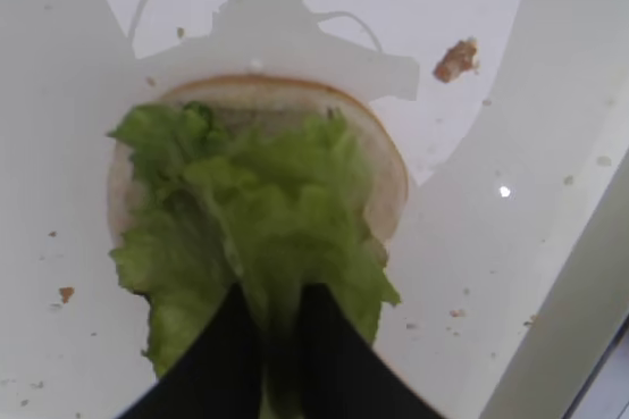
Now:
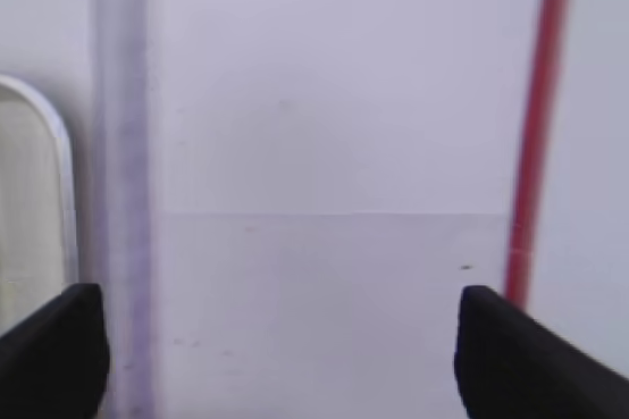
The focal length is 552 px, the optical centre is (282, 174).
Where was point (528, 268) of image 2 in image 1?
out of view
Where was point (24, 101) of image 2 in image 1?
out of view
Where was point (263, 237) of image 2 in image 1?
out of view
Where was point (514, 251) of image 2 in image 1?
out of view
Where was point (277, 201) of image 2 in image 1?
out of view
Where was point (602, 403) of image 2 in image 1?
on the gripper
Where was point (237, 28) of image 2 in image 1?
out of view
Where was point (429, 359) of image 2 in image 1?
out of view
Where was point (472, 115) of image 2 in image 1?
out of view
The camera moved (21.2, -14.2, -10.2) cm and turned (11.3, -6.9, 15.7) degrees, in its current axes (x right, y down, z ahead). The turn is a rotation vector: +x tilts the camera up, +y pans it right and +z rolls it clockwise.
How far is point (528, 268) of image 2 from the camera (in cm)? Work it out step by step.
Match in image 1: out of view, so can't triangulate
Depth ≈ 24.4 cm
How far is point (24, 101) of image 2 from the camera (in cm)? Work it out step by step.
Match in image 1: out of view, so can't triangulate
Depth ≈ 22.5 cm
